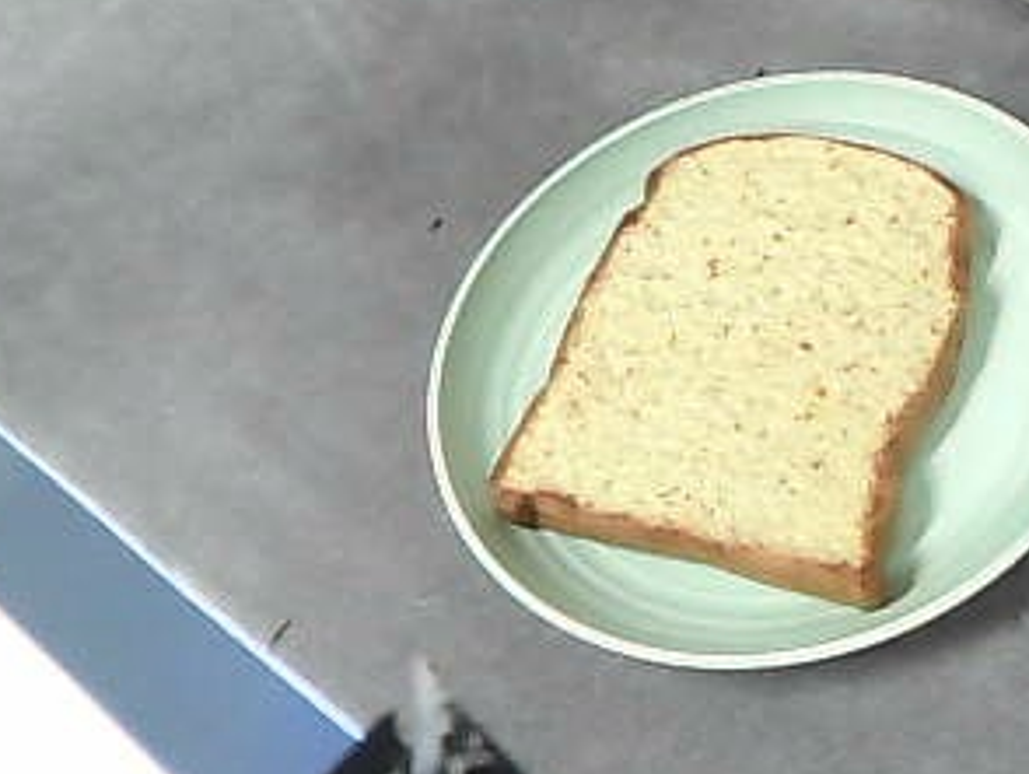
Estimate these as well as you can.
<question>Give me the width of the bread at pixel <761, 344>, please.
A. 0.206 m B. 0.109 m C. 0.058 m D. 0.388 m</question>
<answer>B</answer>
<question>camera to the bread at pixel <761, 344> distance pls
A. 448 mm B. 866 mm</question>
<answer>A</answer>
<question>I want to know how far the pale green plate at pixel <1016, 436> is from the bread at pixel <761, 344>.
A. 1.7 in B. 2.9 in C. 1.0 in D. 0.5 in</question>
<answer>B</answer>
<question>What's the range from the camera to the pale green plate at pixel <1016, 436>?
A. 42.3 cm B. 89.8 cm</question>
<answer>A</answer>
